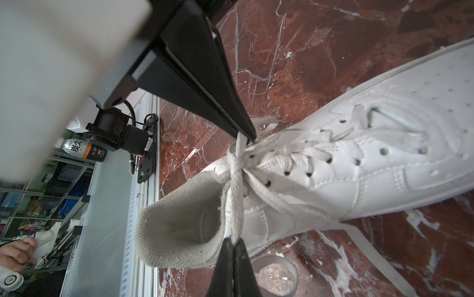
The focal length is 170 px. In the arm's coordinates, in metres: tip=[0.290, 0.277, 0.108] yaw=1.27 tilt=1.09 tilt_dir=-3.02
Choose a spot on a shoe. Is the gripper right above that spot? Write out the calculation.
Shoe: pixel (377, 155)
Spot straight below the gripper: (257, 244)
Gap right in the picture: about 0.080 m
Gap up in the picture: about 0.040 m
Picture right, in the arm's axes = (cos(yaw), sin(yaw)) = (cos(1.27), sin(1.27)) = (0.296, 0.955)
Picture up, in the arm's axes = (-sin(yaw), cos(yaw)) = (-0.955, 0.296)
Move = gap right * picture right + gap up * picture up = 0.080 * (0.296, 0.955) + 0.040 * (-0.955, 0.296) = (-0.015, 0.088) m
Target = tip + move = (0.290, 0.277) + (-0.015, 0.088) = (0.275, 0.365) m
Length of the move = sqrt((-0.015)^2 + 0.088^2) = 0.089 m
Lined up (within 0.02 m)? 0.089 >= 0.02, so no
